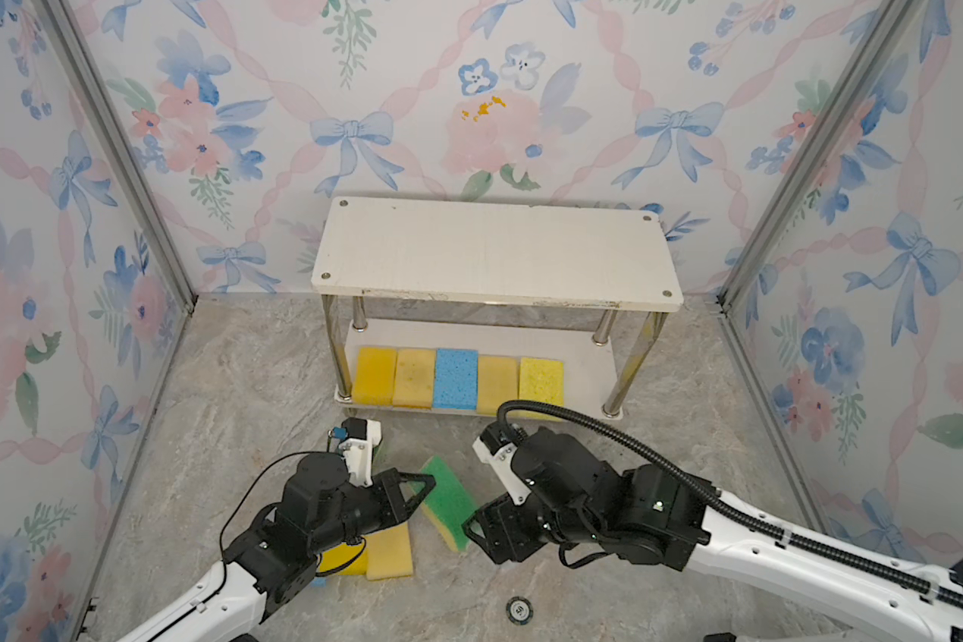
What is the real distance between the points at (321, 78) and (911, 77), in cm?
87.0
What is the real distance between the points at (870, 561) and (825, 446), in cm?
64.1
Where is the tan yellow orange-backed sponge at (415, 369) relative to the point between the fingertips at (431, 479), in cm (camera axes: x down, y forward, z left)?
-14.6, 22.0, 2.6
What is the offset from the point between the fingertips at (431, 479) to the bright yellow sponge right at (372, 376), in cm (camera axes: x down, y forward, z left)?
-13.6, 19.9, 9.9
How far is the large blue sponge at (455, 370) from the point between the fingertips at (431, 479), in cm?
27.4
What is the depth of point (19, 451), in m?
0.744
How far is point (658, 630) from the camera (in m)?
0.815
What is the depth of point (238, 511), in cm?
66.8
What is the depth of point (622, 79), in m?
0.913
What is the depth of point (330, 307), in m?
0.803
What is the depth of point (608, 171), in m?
1.043
